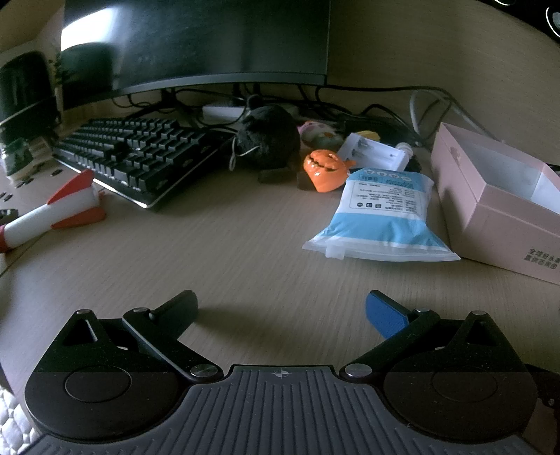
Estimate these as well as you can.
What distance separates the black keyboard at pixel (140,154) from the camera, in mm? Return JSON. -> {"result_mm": 261}
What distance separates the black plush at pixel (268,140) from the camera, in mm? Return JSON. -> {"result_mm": 254}
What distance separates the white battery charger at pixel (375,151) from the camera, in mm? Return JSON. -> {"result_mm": 278}
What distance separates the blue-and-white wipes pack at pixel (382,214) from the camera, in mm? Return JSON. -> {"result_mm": 160}
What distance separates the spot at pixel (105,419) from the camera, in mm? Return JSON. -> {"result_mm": 35}
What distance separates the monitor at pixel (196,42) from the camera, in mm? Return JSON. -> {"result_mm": 323}
